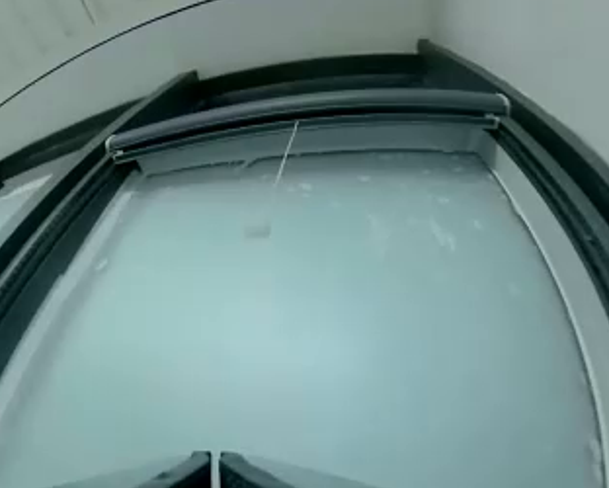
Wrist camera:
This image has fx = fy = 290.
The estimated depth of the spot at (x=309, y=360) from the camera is 29.3cm.
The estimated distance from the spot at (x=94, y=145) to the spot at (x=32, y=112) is 136.4cm.
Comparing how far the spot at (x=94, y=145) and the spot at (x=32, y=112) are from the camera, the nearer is the spot at (x=94, y=145).
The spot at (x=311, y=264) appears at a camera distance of 39.6cm.
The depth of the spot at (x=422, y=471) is 21.1cm.
